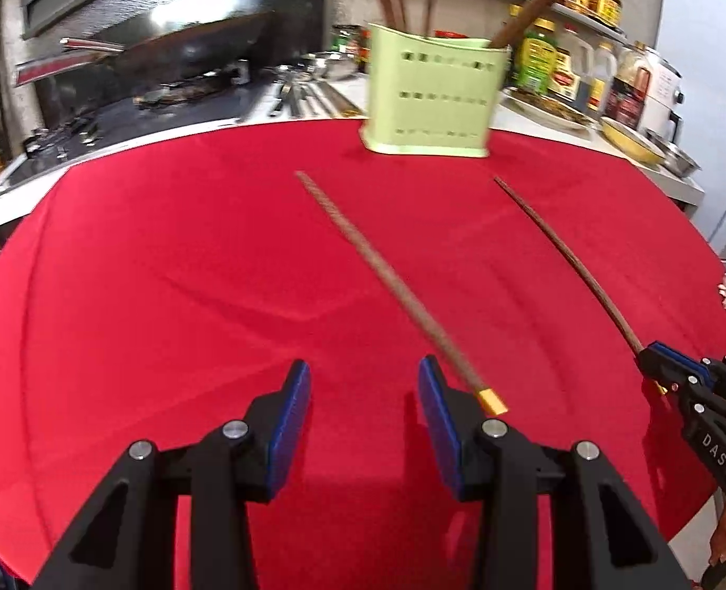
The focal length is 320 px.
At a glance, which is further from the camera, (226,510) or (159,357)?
(159,357)

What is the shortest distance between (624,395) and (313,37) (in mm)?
855

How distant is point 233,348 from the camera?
161 mm

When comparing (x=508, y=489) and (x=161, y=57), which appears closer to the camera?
(x=508, y=489)

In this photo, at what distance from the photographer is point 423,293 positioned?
0.19 metres

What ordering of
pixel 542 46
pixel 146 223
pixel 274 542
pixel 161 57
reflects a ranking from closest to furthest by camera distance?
pixel 274 542 < pixel 146 223 < pixel 161 57 < pixel 542 46

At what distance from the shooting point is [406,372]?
15.8cm

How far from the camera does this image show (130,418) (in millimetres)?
128

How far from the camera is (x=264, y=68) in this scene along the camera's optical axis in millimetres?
620

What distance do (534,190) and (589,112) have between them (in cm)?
72.3

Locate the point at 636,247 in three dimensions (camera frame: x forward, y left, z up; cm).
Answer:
(24.6, -28.6, 4.8)

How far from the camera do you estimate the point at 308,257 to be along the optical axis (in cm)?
20.8

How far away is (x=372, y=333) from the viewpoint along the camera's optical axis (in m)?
0.17

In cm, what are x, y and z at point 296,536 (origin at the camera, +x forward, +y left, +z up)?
(10.4, 2.7, -9.9)

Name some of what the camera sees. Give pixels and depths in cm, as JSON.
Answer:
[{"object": "holder", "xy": [435, 99], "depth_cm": 27.4}, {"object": "loose chopstick", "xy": [390, 283], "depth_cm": 19.5}, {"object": "red cloth", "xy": [154, 262], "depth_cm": 19.9}]

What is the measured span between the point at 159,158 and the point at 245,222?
208 millimetres

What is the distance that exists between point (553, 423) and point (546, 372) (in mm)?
31

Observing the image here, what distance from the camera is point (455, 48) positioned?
230mm
